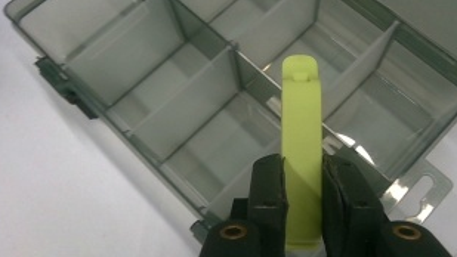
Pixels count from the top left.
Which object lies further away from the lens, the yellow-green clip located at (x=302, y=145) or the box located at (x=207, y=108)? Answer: box
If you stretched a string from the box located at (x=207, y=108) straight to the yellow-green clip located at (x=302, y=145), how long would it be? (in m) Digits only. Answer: 0.087
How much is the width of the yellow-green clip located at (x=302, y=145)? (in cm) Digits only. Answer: 1.3
